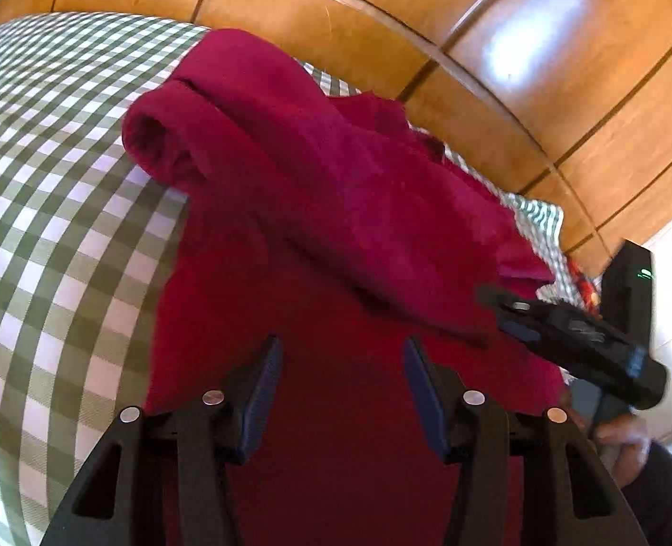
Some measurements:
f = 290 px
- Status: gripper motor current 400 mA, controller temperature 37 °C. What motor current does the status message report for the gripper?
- 400 mA
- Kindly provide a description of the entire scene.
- A dark red piece of fabric lies loosely folded on a surface covered with a green and white checked cloth, with shiny brown panelling behind it. Black gripper fingers extend into the view from the bottom edge. At the right, a hand is partly visible next to another black device that reaches toward the fabric.
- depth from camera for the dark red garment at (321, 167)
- roughly 0.173 m
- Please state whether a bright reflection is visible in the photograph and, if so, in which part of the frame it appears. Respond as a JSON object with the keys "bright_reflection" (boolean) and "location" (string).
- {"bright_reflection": true, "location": "upper right"}
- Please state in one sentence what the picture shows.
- The picture shows a folded dark red fabric item on a green and white checked cloth, with black gripper parts at the bottom and another black device at the right.
